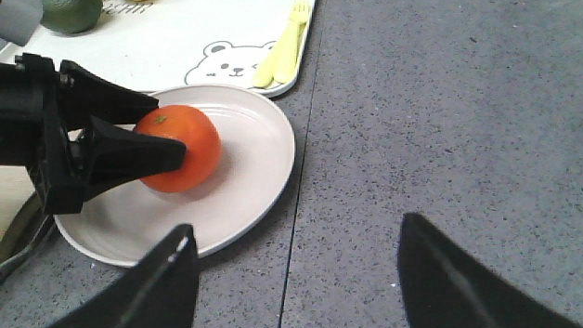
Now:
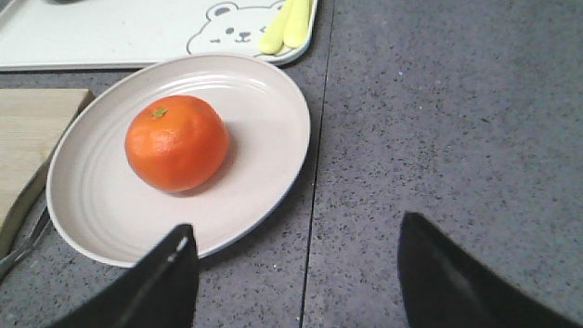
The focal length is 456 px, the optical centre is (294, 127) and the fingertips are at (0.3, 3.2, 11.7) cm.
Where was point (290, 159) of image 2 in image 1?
[276, 177]
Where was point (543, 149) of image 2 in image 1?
[497, 176]
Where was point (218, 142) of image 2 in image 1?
[213, 151]
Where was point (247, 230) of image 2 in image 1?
[235, 237]
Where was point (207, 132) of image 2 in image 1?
[203, 139]
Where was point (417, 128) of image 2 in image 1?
[389, 156]
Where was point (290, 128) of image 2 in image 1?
[276, 151]
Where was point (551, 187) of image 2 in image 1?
[503, 208]
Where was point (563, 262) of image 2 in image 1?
[510, 270]
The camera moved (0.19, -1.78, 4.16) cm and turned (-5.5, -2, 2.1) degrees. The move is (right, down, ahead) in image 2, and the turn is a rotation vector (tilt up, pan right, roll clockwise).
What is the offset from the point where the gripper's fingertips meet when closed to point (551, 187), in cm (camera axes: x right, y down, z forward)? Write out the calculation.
In image 1: (503, 208)
Lens distortion: small
With the camera's turn undone = (503, 208) rotated by (5.5, 2, -2.1) degrees = (522, 156)
Disparity in y = 156 − 187 = -31 px
Pixels from centre = 156 − 127 = 29 px
Depth = (focal length × move down − pixels from centre × move ahead) ÷ disparity = (456 × (-1.78) − 29 × 4.16) ÷ (-31) = (-811.68 − 120.64) ÷ (-31) = -932.32 ÷ (-31) = 30.1 cm
Right of the camera ≈ 16.8 cm
Down from the camera ≈ 3.9 cm
From the fingertips = (right, down, depth) − fingertips = (16.8, 3.9, 30.1) − (0.3, 3.2, 11.7) = (16.5, 0.7, 18.4) cm
Between the fingers? no
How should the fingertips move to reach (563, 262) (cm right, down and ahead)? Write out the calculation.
In image 1: (510, 270)
Lens distortion: small
With the camera's turn undone = (510, 270) rotated by (5.5, 2, -2.1) degrees = (529, 217)
Disparity in y = 217 − 262 = -45 px
Pixels from centre = 217 − 127 = 90 px
Depth = (focal length × move down − pixels from centre × move ahead) ÷ disparity = (456 × (-1.78) − 90 × 4.16) ÷ (-45) = (-811.68 − 374.4) ÷ (-45) = -1186.08 ÷ (-45) = 26.4 cm
Right of the camera ≈ 15.4 cm
Down from the camera ≈ 7.7 cm
From the fingertips = (right, down, depth) − fingertips = (15.4, 7.7, 26.4) − (0.3, 3.2, 11.7) = (15.1, 4.5, 14.7) cm
Between the fingers? no
